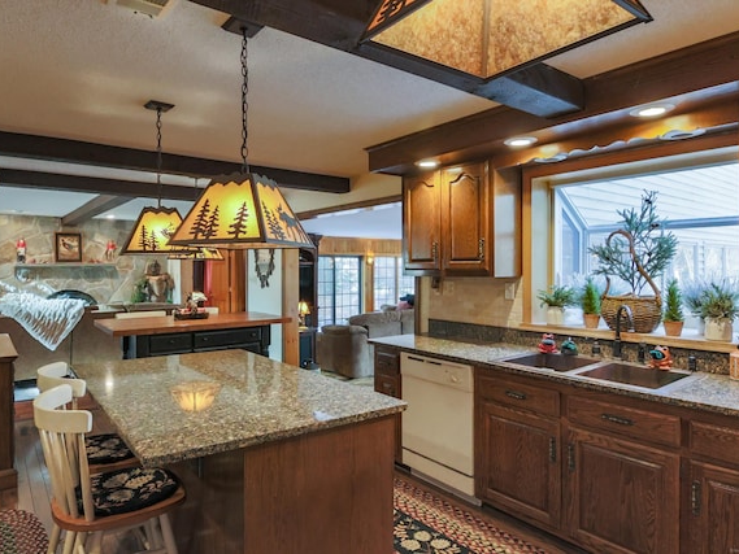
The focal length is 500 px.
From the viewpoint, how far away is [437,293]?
403 centimetres

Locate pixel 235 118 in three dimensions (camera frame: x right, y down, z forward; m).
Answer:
(-0.82, -0.97, 3.07)

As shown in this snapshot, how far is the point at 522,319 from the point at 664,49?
1836mm

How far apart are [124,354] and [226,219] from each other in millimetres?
3449

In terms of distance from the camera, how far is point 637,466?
86.6 inches

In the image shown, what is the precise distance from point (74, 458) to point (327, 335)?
16.6 ft

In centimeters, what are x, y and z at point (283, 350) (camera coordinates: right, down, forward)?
(-107, 92, 624)

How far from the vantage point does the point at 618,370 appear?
2.75 m

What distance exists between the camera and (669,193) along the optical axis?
9.77ft

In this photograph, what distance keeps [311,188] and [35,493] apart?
321 centimetres

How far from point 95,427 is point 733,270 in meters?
5.04

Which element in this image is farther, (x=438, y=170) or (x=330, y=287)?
(x=330, y=287)

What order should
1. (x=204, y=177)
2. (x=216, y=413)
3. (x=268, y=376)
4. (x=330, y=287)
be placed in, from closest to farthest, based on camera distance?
(x=216, y=413), (x=268, y=376), (x=204, y=177), (x=330, y=287)

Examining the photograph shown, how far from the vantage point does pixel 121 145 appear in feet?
12.1

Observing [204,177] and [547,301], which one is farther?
[204,177]

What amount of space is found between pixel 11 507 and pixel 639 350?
3759 millimetres

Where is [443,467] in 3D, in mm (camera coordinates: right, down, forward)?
(460, 1190, 3137)

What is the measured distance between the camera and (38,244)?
28.4ft

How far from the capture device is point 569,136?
276cm

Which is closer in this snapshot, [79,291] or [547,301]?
[547,301]

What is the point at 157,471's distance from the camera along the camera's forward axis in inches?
79.3

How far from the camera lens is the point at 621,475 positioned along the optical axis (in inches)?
88.9

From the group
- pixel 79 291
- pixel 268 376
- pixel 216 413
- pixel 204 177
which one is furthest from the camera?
pixel 79 291
